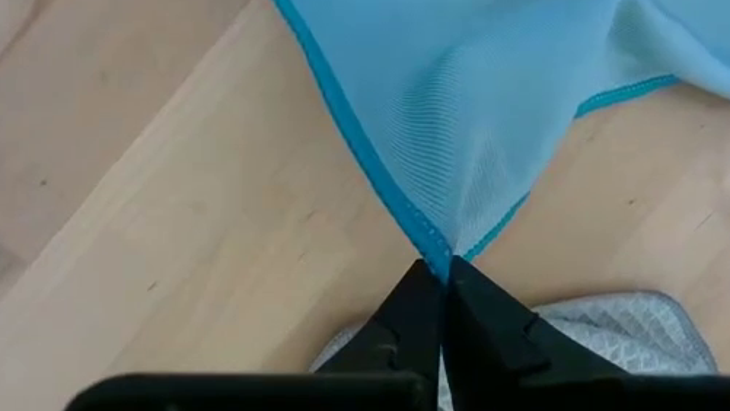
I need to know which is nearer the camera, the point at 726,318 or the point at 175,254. The nearer one is the point at 175,254.
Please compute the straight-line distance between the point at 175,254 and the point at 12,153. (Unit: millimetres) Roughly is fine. My estimate is 65 millimetres.
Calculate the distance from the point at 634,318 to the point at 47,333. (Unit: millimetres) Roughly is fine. ~252 millimetres
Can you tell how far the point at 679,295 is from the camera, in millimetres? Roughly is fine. The camera is 233 millimetres from the point at 679,295.
